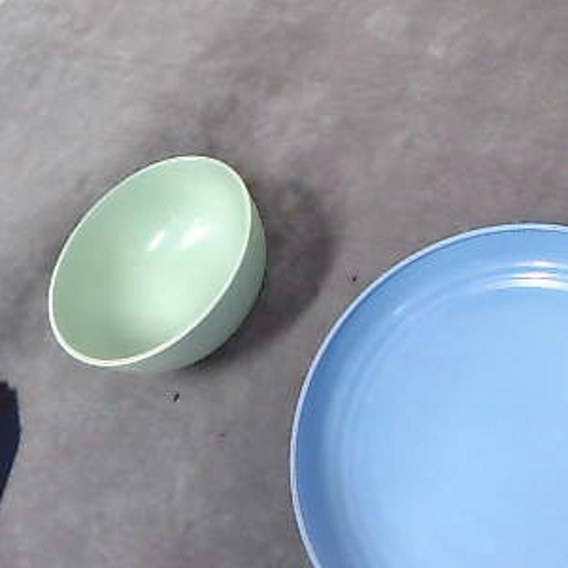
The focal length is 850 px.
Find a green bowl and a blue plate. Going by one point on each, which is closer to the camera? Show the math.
Green bowl: at (157, 272), depth ≈ 54.5 cm
Blue plate: at (480, 508), depth ≈ 37.1 cm
Depths: 37.1 < 54.5
Answer: blue plate
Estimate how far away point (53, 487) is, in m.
0.487
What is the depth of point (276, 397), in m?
0.455
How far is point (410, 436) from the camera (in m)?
0.401
